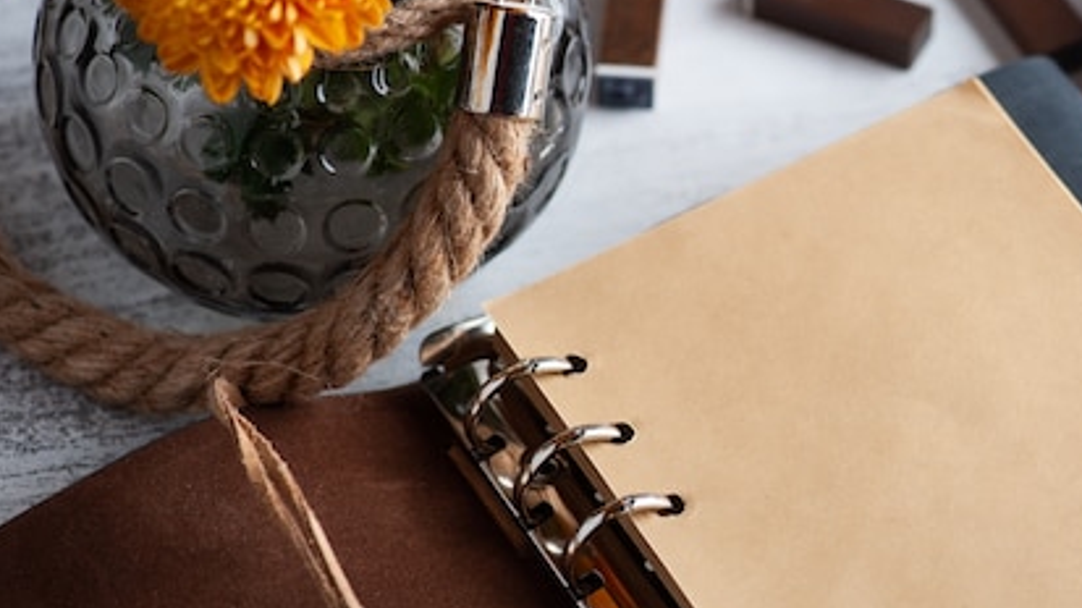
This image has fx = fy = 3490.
Prompt: What does the glass vase at 271,161 measure lengthwise?
A. 15.6cm
B. 10.0cm
Response: B.

Prompt: Do you think the glass vase at 271,161 or the small wooden block at 837,11 is closer to the camera?
A. the glass vase
B. the small wooden block
Response: A.

